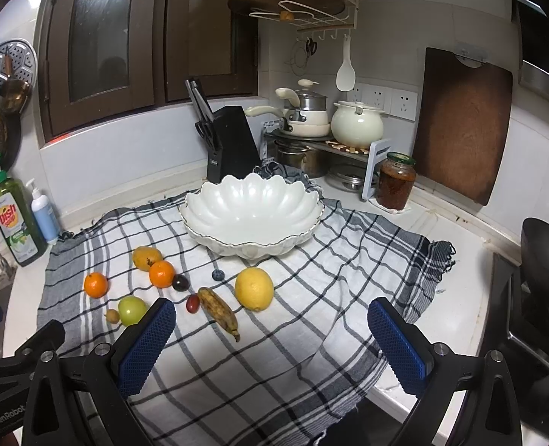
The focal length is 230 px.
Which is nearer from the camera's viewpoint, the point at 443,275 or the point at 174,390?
the point at 174,390

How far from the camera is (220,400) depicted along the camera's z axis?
20.2 centimetres

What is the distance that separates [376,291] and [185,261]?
0.337 metres

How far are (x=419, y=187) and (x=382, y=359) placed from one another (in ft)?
1.920

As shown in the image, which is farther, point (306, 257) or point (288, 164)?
point (288, 164)

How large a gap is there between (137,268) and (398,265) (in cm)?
49.2

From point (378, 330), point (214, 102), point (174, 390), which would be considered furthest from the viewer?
point (214, 102)

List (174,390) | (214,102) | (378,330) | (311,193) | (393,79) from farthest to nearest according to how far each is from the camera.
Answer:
(214,102), (393,79), (311,193), (174,390), (378,330)

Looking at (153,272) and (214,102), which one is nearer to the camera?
(153,272)

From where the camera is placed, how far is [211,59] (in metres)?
0.635

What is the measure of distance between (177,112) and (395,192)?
654 millimetres

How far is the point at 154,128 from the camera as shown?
0.572 metres

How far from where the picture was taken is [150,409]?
0.175 meters

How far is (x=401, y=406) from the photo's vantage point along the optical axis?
0.605ft

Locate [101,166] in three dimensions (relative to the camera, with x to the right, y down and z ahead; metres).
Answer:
(-0.484, -0.163, 0.508)

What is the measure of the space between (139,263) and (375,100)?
77.5 cm

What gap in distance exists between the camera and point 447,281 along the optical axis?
35.6cm

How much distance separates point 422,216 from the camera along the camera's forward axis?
569 mm

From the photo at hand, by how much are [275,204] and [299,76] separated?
0.521m

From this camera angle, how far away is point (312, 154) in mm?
701

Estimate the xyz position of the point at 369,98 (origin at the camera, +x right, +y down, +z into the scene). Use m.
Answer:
(0.308, -0.406, 0.638)

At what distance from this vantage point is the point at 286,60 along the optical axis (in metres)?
0.718

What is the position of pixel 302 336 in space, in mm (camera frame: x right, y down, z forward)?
(38, 150, 282)
